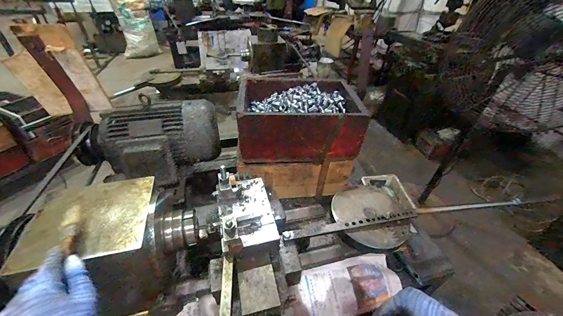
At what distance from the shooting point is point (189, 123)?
0.683m

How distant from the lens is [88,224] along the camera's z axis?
0.379 m

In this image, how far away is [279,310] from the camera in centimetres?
43.0

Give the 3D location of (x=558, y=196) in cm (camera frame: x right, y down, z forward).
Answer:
(188.7, 26.1, 165.6)

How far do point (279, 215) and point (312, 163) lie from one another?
20.0 centimetres

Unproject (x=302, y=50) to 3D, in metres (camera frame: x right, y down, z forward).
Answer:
(0.120, -0.612, 1.385)

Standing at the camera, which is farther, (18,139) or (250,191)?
(18,139)

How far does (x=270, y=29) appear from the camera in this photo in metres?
1.278

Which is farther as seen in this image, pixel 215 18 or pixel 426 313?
pixel 215 18

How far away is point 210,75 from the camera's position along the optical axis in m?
1.188

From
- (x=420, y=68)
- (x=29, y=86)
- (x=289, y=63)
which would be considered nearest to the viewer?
(x=29, y=86)

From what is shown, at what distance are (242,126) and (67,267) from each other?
436 mm

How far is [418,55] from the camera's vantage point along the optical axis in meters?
2.283

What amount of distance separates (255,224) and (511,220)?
80.42 inches

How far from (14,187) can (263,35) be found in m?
1.862

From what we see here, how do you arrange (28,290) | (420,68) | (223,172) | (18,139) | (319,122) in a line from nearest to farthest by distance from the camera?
(28,290), (223,172), (319,122), (18,139), (420,68)

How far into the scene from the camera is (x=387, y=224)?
22.94 inches

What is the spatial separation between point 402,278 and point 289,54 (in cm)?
118.2

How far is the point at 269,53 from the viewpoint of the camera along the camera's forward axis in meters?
1.362

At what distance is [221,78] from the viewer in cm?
118.6

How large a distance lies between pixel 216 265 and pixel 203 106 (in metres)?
0.446

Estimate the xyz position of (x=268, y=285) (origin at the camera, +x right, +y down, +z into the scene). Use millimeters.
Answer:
(-24, 238, 451)

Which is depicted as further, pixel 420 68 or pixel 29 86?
pixel 420 68
